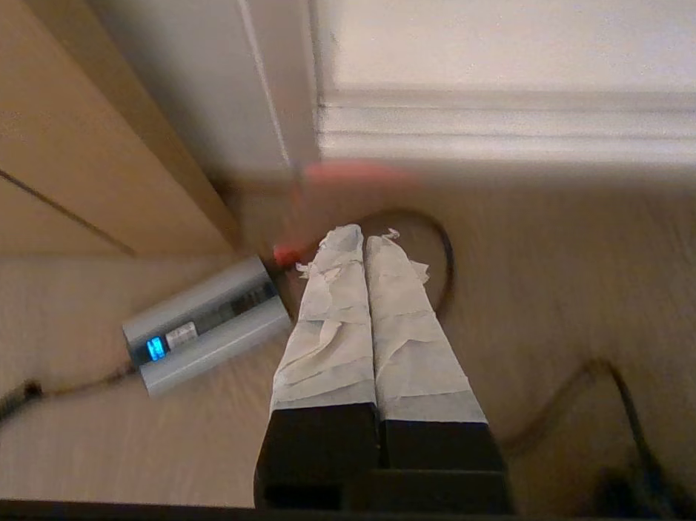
From this vantage point, how far off is the spot at (x=469, y=63)?
The spot at (x=469, y=63) lies at roughly 735 millimetres from the camera.
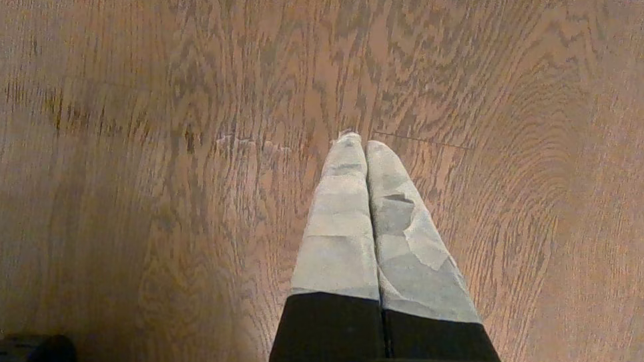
From this vantage point, how far off is the spot at (x=351, y=116)?
The spot at (x=351, y=116) lies at roughly 547 millimetres from the camera.
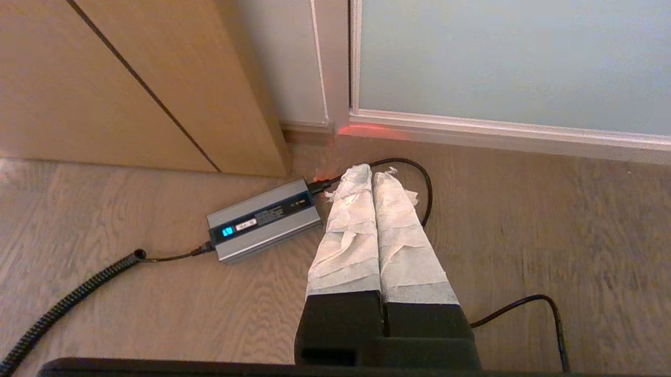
From this vantage point, how far off is the spot at (x=544, y=75)?
The spot at (x=544, y=75) lies at roughly 597 millimetres from the camera.
